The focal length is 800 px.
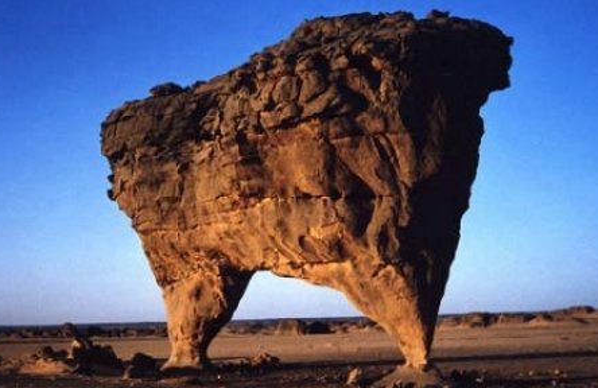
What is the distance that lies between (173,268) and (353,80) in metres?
10.8

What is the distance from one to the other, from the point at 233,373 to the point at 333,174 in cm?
925

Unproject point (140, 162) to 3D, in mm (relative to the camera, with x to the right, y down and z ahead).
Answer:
(-5420, -1086, 27233)

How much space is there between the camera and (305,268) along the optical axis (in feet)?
74.9

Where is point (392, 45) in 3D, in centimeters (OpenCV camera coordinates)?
(237, -377, 2005)

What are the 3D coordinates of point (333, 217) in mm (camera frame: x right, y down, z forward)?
(920, 630, 21332)

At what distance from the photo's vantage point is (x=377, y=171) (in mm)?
20727

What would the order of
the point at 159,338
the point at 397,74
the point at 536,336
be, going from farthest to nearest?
the point at 159,338
the point at 536,336
the point at 397,74

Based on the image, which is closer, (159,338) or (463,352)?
(463,352)

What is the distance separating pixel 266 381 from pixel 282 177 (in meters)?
6.65

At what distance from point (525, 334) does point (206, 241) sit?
34.8m

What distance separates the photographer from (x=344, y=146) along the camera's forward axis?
828 inches

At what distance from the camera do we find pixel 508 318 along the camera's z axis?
77348 mm

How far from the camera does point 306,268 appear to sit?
898 inches

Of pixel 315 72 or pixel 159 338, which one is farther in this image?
pixel 159 338

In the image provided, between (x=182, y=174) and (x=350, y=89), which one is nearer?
(x=350, y=89)

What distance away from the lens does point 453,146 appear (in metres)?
21.0

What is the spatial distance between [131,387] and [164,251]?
6.56 m

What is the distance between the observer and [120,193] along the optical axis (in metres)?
28.5

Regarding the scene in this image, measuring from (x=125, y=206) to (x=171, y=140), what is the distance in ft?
12.4

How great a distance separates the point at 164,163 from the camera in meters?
26.4

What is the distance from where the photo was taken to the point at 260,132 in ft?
74.6

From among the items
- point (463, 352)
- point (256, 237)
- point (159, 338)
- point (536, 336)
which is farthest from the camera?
point (159, 338)
